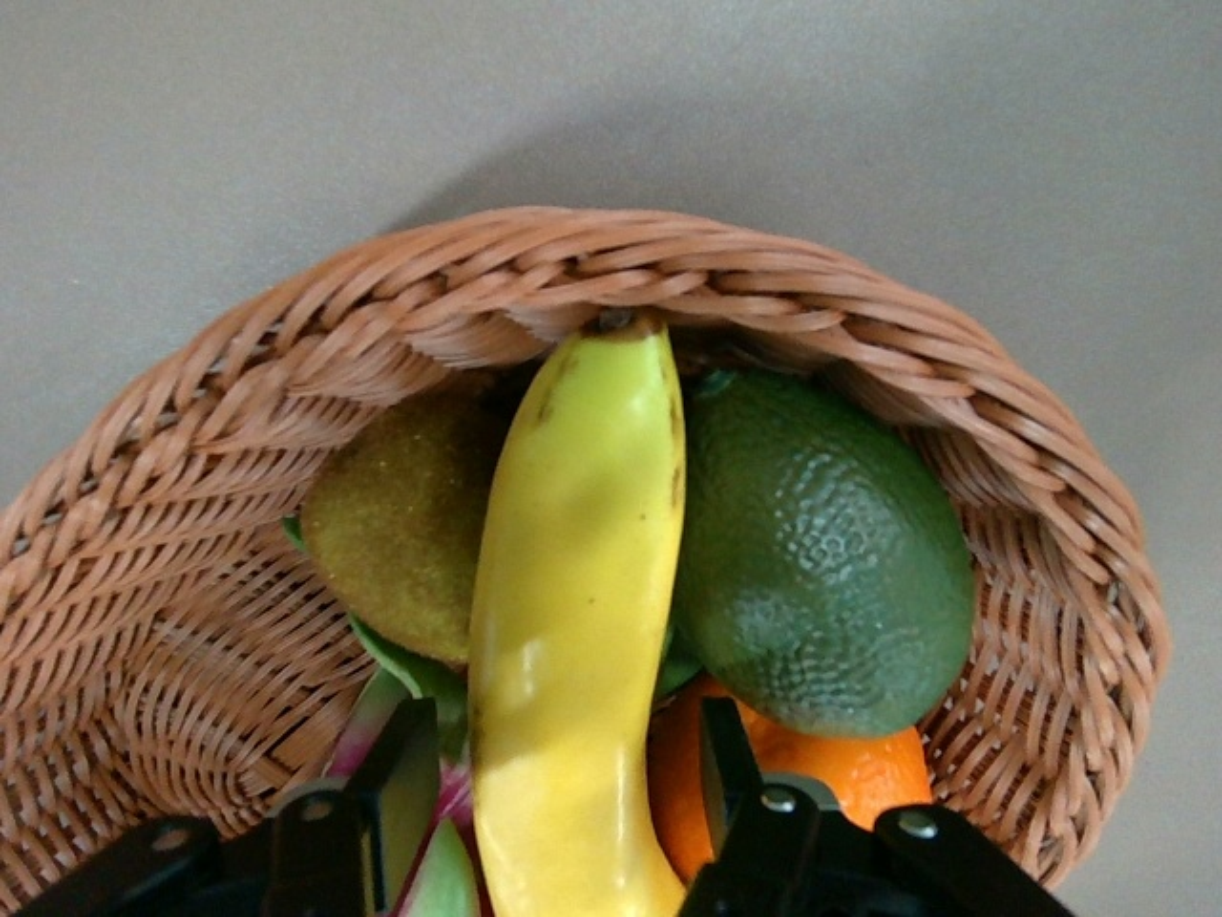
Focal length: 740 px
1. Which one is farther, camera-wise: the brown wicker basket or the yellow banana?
brown wicker basket
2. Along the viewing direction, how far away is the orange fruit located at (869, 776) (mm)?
170
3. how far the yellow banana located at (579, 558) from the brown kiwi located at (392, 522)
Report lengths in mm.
51
